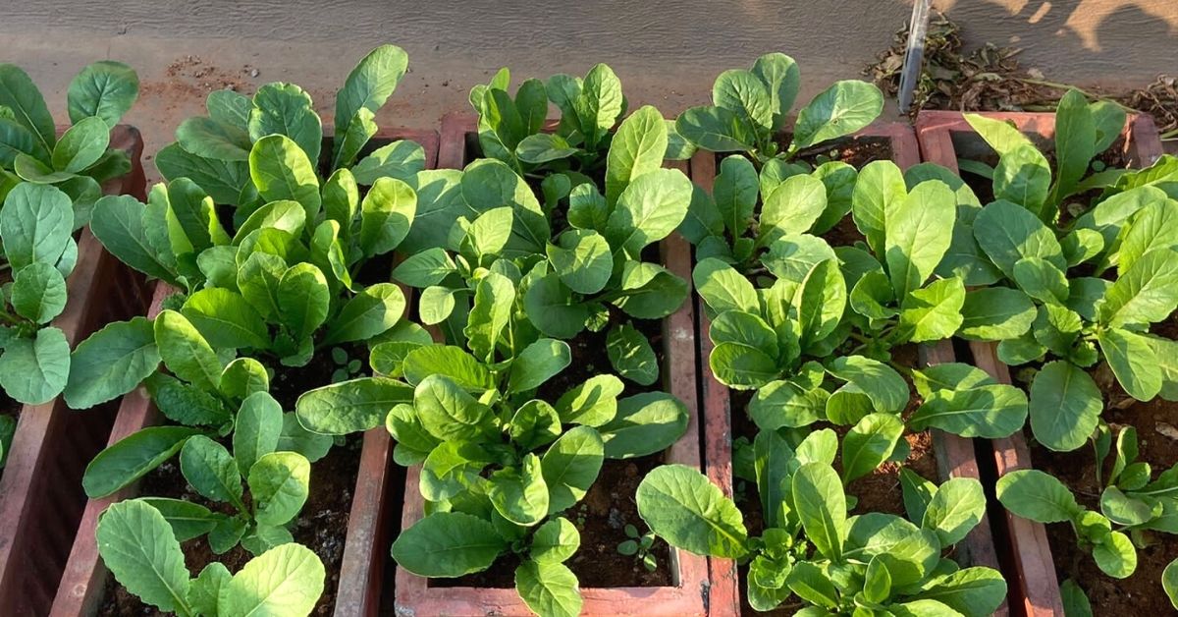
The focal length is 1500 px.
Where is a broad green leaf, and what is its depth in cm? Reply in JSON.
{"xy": [973, 412], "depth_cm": 110.6}
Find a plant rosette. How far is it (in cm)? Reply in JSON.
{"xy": [569, 254], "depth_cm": 113.9}
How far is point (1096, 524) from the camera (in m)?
1.089
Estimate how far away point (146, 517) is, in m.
1.032
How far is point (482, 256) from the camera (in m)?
1.140
